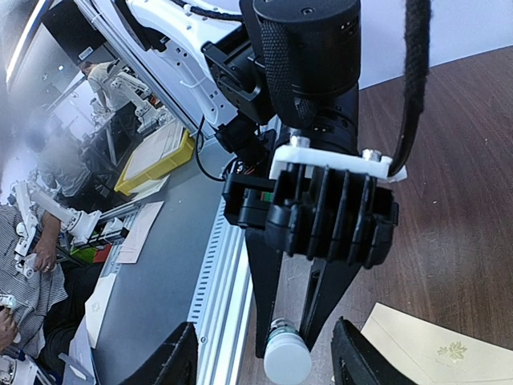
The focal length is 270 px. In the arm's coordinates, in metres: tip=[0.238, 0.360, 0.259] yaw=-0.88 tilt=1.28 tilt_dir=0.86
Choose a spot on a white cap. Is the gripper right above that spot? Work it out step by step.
White cap: pixel (287, 361)
Going straight down, the gripper lands at: (286, 346)
Error right in the picture ≈ -0.002 m
Error up in the picture ≈ -0.005 m
Picture right, in the arm's axes = (cos(yaw), sin(yaw)) = (cos(-0.88), sin(-0.88)) = (0.637, -0.771)
Picture up, in the arm's axes = (-sin(yaw), cos(yaw)) = (0.771, 0.637)
Move = error right * picture right + error up * picture up = -0.002 * (0.637, -0.771) + (-0.005) * (0.771, 0.637) = (-0.005, -0.002) m
Target = tip + move = (0.238, 0.360) + (-0.005, -0.002) = (0.233, 0.358) m
Length of the move = sqrt((-0.005)^2 + (-0.002)^2) = 0.005 m
Lined up (within 0.02 m)? 0.005 < 0.02, so yes
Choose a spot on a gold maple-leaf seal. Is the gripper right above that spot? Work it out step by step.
Gold maple-leaf seal: pixel (454, 352)
Going straight down, the gripper lands at: (286, 346)
Error right in the picture ≈ 0.097 m
Error up in the picture ≈ 0.001 m
Picture right, in the arm's axes = (cos(yaw), sin(yaw)) = (cos(-0.88), sin(-0.88)) = (0.637, -0.771)
Picture up, in the arm's axes = (-sin(yaw), cos(yaw)) = (0.771, 0.637)
Move = error right * picture right + error up * picture up = 0.097 * (0.637, -0.771) + 0.001 * (0.771, 0.637) = (0.063, -0.074) m
Target = tip + move = (0.238, 0.360) + (0.063, -0.074) = (0.301, 0.286) m
Length of the move = sqrt(0.063^2 + (-0.074)^2) = 0.097 m
Lined up (within 0.02 m)? 0.097 >= 0.02, so no
